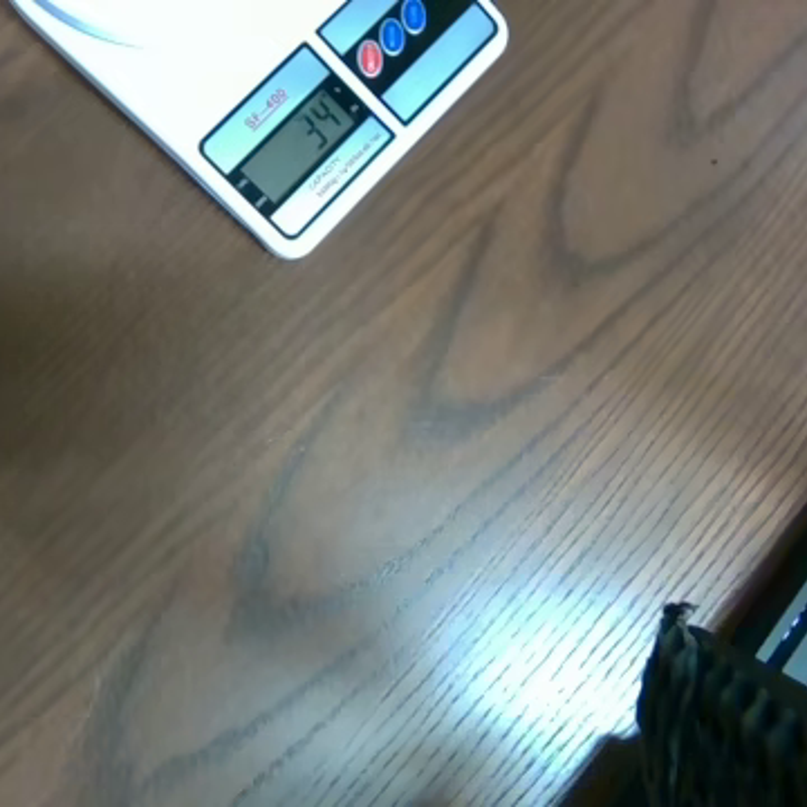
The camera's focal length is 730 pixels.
- the display offset from the fingertips along pointing direction: 25.7cm
- sideways and up-down gripper shift to the display: 0.3cm right / 4.3cm up
- axial distance tip to the white digital kitchen scale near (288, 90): 26.2cm
- the white digital kitchen scale alignment move from the gripper axis: 0.9cm left / 5.6cm up
